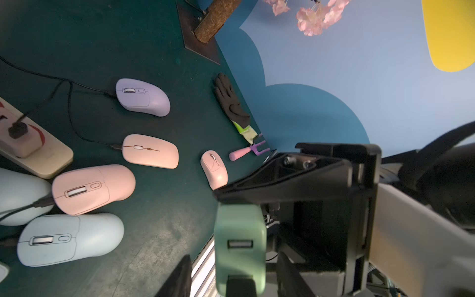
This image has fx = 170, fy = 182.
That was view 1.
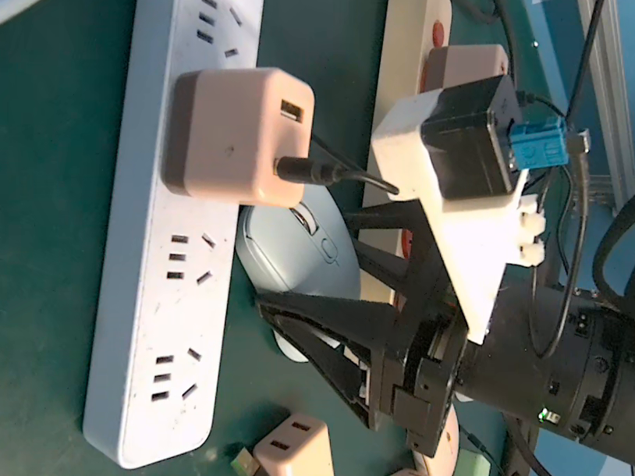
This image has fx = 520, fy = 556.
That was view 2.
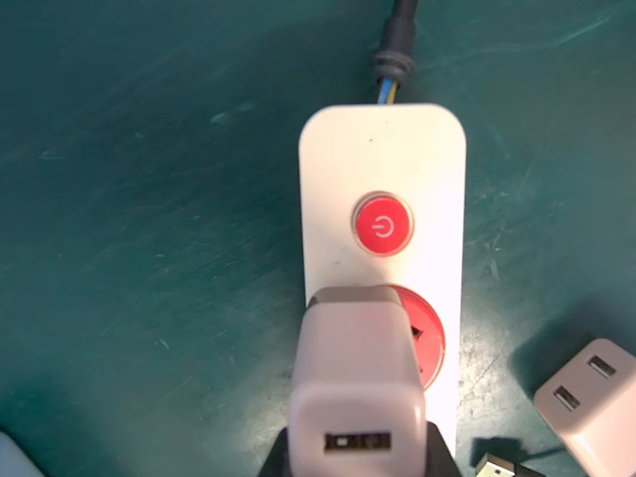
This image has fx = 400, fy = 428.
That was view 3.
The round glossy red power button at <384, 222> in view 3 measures 0.6 inches across.
